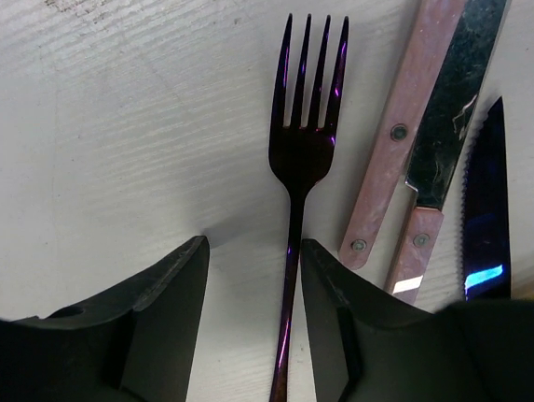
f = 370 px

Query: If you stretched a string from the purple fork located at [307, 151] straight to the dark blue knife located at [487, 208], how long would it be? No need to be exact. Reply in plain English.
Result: It's about 0.07 m.
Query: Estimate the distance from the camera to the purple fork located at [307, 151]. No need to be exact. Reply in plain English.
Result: Roughly 0.13 m from the viewpoint.
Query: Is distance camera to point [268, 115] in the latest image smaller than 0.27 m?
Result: yes
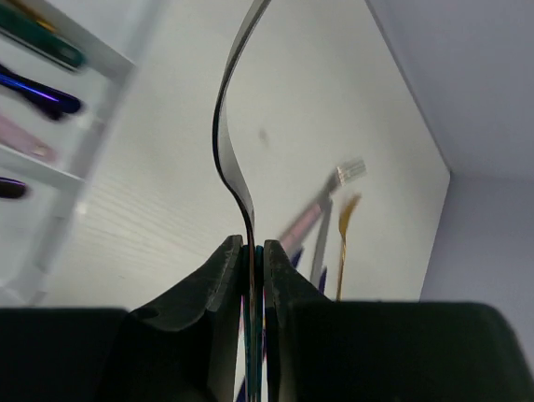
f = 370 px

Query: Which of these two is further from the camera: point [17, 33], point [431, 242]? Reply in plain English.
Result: The more distant is point [431, 242].
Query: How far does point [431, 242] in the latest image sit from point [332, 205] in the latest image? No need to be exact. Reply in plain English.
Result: Around 0.43 m, point to point.
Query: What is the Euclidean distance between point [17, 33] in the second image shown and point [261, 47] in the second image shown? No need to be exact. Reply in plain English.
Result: Approximately 0.21 m.
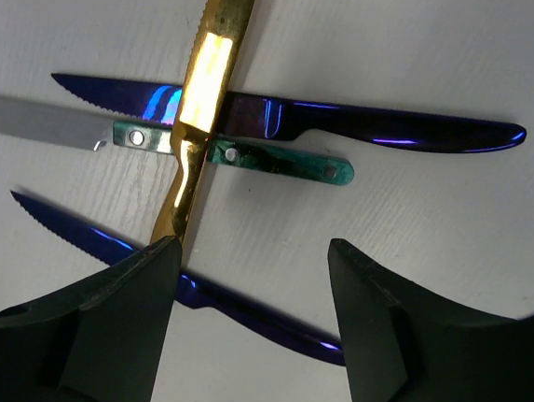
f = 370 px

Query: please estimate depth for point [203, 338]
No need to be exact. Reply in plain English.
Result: Looks like 0.22 m.
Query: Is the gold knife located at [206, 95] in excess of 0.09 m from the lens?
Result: yes
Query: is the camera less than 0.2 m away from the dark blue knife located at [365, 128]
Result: yes
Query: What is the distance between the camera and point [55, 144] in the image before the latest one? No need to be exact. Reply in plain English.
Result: Roughly 0.22 m.
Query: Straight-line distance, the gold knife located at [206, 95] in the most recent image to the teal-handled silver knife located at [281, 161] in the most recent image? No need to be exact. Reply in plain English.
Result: ~0.04 m
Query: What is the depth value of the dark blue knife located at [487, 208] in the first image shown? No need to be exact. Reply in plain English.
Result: Somewhere near 0.14 m.
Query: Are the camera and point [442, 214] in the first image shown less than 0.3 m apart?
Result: yes
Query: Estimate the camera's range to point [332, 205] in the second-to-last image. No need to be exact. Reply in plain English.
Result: It's about 0.48 m away.
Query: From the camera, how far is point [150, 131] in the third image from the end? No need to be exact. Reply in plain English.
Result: The depth is 0.13 m.
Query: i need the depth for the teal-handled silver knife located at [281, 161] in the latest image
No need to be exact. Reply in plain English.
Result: The depth is 0.17 m.
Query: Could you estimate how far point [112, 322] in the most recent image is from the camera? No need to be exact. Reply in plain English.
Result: Close to 0.09 m.
